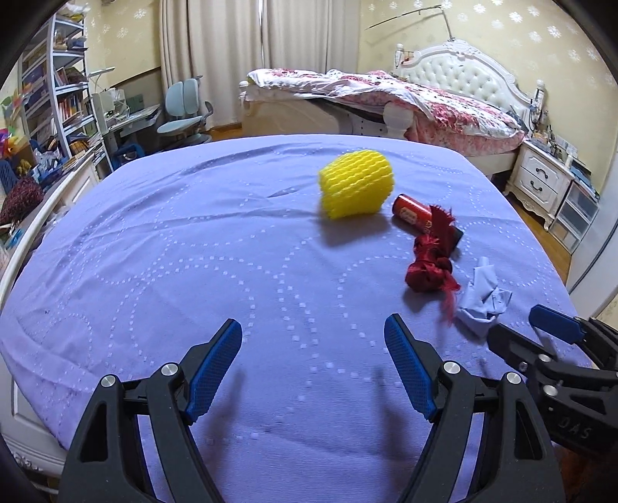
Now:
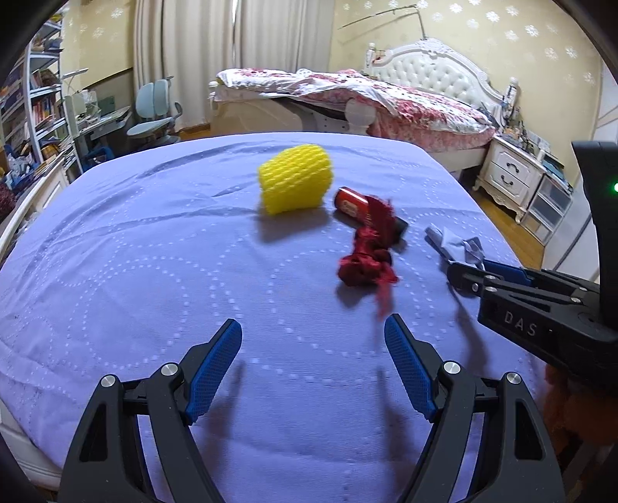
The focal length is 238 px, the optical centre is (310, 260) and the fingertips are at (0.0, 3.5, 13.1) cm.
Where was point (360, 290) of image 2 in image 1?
[425, 296]
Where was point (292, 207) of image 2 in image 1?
[354, 212]
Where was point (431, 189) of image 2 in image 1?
[476, 198]
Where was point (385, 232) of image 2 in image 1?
[446, 241]
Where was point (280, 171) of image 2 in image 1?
[345, 176]
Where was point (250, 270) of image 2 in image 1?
[317, 274]
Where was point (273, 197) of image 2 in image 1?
[339, 202]
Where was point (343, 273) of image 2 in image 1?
[411, 280]
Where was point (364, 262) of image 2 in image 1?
[429, 270]
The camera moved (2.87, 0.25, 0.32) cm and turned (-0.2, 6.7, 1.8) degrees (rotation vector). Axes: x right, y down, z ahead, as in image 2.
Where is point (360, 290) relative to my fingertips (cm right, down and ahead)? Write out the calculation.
Match in image 1: (425, 296)
Lens distortion: too large to triangulate
Depth by eye ≈ 15.9 cm
Right of the camera = (x - centre x) · depth / focal length = (360 - 310) · 15.9 / 238 = 3.3 cm
Down from the camera = (y - centre y) · depth / focal length = (290 - 260) · 15.9 / 238 = 2.0 cm
From the fingertips = (right, down, depth) - fingertips = (3.3, 2.0, 15.9) - (0.0, 3.5, 13.1) = (3.3, -1.5, 2.8) cm
Between the fingers? no
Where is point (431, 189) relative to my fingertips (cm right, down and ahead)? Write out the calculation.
Match in image 1: (476, 198)
Lens distortion: too large to triangulate
Depth by eye ≈ 26.7 cm
Right of the camera ≈ 15.6 cm
Down from the camera ≈ -9.1 cm
From the fingertips = (right, down, depth) - fingertips = (15.6, -9.1, 26.7) - (0.0, 3.5, 13.1) = (15.6, -12.6, 13.6) cm
Between the fingers? no
